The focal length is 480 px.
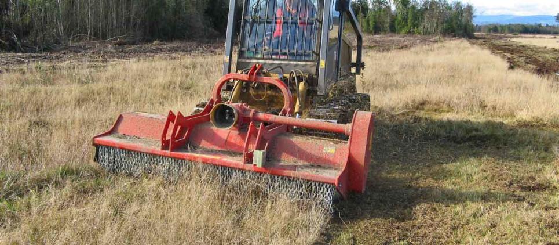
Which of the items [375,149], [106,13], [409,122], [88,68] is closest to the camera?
[375,149]

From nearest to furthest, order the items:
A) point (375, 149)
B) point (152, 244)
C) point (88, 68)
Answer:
point (152, 244) → point (375, 149) → point (88, 68)

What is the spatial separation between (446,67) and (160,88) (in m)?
9.85

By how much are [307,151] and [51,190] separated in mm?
2136

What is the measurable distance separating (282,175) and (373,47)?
24628 millimetres

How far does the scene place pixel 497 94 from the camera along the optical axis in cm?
967

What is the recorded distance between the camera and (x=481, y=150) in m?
6.27

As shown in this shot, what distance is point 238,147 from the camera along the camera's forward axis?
4.29 meters

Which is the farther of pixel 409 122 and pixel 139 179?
pixel 409 122

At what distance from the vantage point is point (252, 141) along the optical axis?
4.23 m

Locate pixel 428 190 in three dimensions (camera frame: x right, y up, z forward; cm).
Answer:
(144, -66, 461)

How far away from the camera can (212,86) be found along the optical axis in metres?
9.93

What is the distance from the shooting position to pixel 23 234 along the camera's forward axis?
3119mm

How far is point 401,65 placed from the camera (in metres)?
16.2

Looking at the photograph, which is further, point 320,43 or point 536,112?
point 536,112

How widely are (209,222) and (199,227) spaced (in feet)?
0.33

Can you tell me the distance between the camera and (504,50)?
30.9m

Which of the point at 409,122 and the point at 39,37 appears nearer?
the point at 409,122

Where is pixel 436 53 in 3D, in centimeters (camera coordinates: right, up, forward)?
(735, 321, 2225)

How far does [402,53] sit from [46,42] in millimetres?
14588

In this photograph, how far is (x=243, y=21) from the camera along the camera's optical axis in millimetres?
5840

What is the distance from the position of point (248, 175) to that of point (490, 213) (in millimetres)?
2051

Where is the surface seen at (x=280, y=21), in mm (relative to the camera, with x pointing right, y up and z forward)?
(14, 1216, 5719)
